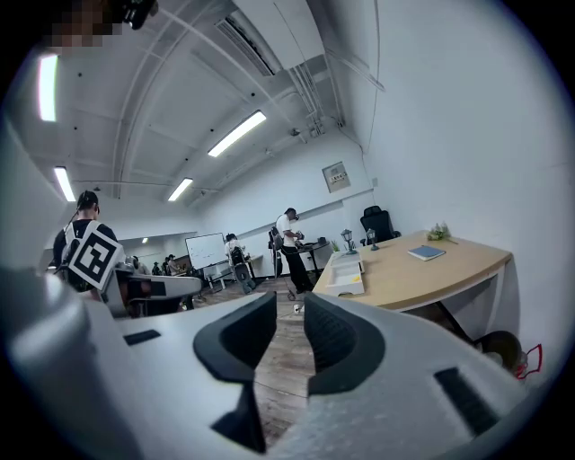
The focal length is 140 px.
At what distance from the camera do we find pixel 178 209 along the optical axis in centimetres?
407.9

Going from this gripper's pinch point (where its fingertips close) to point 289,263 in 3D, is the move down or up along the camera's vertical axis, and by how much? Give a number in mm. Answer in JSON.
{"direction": "down", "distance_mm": 603}

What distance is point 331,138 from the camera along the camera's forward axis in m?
2.60

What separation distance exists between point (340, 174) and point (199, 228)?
5139 mm

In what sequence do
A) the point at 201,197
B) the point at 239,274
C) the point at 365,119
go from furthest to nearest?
the point at 201,197 → the point at 239,274 → the point at 365,119

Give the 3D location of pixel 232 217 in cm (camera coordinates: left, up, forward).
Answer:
(172.9, 23.3, 400.9)

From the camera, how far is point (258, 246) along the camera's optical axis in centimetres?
373.8

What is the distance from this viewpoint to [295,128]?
2212 mm

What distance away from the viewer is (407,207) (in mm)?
1314

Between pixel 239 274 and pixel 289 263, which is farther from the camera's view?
pixel 239 274

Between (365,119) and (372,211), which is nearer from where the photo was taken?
(365,119)

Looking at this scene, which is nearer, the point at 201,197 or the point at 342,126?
the point at 342,126

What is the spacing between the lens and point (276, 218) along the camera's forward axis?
3.33m

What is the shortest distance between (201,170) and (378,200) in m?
4.19

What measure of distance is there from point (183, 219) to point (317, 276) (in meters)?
4.83

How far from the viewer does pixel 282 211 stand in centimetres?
323.7

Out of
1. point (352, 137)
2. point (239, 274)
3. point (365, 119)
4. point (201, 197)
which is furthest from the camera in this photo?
point (201, 197)

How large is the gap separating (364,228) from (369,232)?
57.77 inches

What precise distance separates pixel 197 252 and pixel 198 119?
10.670 ft

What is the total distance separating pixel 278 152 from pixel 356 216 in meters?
2.42

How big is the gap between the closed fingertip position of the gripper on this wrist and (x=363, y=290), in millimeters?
599

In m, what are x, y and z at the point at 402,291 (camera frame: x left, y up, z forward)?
(-0.468, -0.270, 0.421)

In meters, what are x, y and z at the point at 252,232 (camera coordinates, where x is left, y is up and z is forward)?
(1.000, -0.195, 3.769)

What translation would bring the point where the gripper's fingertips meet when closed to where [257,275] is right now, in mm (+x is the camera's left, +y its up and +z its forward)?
(907, -1437, 3732)

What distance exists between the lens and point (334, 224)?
2.81 m

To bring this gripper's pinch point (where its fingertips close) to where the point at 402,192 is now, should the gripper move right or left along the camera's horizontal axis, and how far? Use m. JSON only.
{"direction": "right", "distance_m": 1.377}

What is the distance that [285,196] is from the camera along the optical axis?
10.439ft
